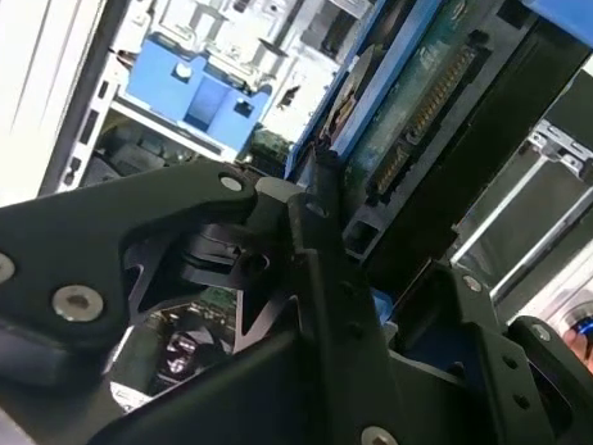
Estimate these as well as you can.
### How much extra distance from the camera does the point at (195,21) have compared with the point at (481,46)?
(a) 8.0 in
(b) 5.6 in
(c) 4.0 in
a

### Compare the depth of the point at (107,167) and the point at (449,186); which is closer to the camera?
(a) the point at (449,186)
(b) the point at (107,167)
a

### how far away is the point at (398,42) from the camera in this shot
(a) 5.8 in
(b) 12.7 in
a

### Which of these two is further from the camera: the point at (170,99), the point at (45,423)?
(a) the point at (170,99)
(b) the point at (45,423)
a

